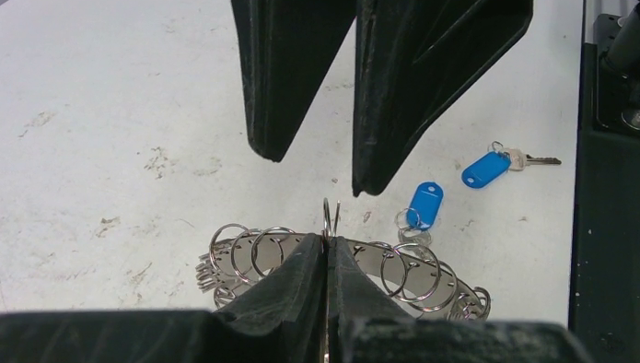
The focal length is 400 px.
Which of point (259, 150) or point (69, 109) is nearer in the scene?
point (259, 150)

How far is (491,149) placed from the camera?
353mm

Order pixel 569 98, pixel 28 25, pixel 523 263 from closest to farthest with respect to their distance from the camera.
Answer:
1. pixel 523 263
2. pixel 569 98
3. pixel 28 25

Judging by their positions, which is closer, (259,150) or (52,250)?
(259,150)

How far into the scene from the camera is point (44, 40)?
0.491 meters

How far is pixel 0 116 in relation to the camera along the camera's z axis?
0.412 metres

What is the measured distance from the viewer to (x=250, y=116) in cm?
13.4

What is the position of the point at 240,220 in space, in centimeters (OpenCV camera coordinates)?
(-6.3, 3.2, 32.2)

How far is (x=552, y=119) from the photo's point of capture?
373 millimetres

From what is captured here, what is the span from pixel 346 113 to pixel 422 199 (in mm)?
120

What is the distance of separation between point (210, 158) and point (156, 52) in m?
0.185

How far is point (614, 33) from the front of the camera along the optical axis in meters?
0.438

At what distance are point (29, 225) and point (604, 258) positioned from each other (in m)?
0.452

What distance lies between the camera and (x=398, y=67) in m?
0.103

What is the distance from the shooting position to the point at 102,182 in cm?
35.4

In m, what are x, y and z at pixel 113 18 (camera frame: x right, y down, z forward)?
(-0.255, -0.202, 0.513)

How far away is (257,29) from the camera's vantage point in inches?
4.85

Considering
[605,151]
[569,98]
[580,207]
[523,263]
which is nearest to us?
[523,263]

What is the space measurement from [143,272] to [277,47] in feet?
0.782

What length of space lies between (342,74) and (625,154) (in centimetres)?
27.8

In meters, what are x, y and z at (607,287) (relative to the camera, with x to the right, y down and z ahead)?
(0.206, 0.076, 0.270)

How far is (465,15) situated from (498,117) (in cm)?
29.4

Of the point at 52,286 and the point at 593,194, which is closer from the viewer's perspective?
the point at 52,286
